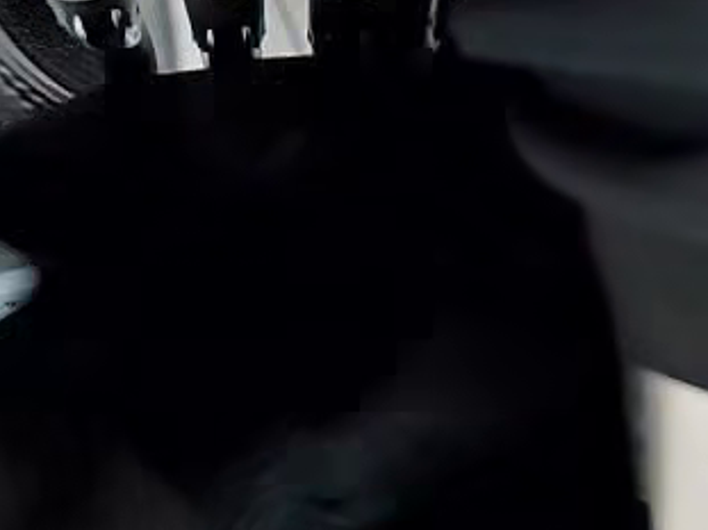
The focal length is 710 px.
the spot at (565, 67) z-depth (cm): 6.5
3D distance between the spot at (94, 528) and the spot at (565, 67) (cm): 9.1
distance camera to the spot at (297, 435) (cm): 10.5
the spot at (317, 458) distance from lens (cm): 10.4
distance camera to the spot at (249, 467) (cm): 10.6
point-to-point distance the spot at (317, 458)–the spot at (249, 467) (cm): 1.1
